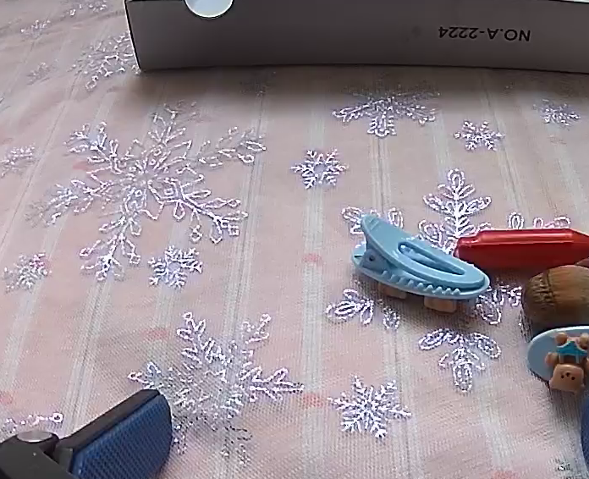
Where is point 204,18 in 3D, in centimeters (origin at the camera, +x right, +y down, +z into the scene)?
(-3.8, -8.9, 24.3)

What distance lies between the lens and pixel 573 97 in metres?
0.23

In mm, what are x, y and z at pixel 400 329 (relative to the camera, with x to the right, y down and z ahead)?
(28, 24, 168)

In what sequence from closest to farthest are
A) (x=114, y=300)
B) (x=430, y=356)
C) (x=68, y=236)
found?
(x=430, y=356), (x=114, y=300), (x=68, y=236)

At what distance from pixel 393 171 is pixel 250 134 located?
0.06 meters

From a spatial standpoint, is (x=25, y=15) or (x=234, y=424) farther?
(x=25, y=15)

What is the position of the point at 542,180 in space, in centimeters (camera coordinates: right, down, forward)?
(8.3, -2.0, 20.0)

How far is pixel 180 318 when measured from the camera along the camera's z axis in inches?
6.98

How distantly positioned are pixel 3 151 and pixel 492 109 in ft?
0.65

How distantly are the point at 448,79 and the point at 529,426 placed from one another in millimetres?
151

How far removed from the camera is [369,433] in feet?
0.48

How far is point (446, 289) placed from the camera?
0.17 m

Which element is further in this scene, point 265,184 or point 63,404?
point 265,184

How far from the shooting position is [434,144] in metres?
0.22

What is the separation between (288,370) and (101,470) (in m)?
0.07

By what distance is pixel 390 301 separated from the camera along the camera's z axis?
17.4cm

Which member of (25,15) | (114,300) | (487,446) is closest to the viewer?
(487,446)

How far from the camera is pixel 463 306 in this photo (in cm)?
17.0

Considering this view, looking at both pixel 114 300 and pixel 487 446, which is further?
pixel 114 300

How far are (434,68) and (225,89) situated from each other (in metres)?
0.09

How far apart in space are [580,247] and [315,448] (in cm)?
9.4

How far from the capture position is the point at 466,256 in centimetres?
17.4

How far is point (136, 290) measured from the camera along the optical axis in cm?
18.5
